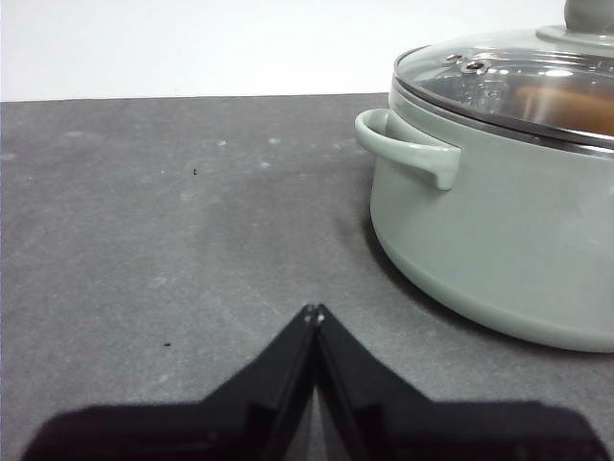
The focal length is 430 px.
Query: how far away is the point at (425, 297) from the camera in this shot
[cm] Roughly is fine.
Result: It's 31cm away.
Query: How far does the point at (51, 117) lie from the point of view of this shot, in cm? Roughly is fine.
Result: 60cm.
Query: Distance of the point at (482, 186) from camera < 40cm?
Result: yes
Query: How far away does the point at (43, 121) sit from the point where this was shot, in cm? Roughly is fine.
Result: That's 59cm.
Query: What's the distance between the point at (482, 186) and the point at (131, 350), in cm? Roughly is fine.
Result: Looks like 22cm.
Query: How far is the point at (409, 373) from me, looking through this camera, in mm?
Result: Somewhere near 255mm.
